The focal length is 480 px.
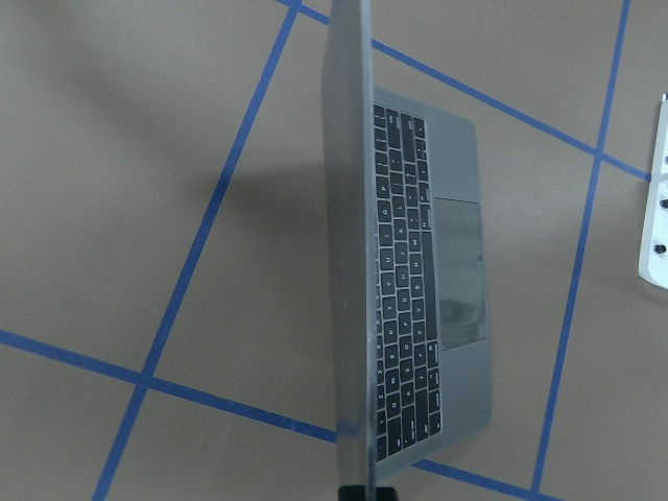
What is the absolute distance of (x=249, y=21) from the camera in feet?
1.626

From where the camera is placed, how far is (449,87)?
0.546 m

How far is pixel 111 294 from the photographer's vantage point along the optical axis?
418 millimetres

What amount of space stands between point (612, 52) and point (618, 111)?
3.19 inches

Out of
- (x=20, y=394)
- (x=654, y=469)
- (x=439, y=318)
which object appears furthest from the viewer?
(x=654, y=469)

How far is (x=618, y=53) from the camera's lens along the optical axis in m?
0.622

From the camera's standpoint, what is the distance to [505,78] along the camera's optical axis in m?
0.569

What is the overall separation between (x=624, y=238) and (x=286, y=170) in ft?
1.341

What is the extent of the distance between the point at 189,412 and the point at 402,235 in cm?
25.9

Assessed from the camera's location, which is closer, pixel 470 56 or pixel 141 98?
pixel 141 98

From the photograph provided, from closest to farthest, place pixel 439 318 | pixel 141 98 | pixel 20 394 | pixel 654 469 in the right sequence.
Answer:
pixel 20 394 < pixel 141 98 < pixel 439 318 < pixel 654 469

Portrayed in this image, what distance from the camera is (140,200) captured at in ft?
1.436

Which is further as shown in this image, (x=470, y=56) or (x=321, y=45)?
(x=470, y=56)

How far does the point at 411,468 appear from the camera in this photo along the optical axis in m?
0.463

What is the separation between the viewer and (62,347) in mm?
402

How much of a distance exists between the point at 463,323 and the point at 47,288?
0.388 metres

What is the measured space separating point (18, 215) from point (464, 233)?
422 millimetres

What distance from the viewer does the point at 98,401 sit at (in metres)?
0.402

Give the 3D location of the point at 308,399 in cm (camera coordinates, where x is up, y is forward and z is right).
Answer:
(-13.6, 44.8, -2.4)

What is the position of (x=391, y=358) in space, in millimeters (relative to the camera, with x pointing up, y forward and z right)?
(-102, 467, 56)

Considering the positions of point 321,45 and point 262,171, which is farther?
point 321,45

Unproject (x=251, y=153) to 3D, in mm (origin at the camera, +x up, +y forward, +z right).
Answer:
(96, 472, -81)
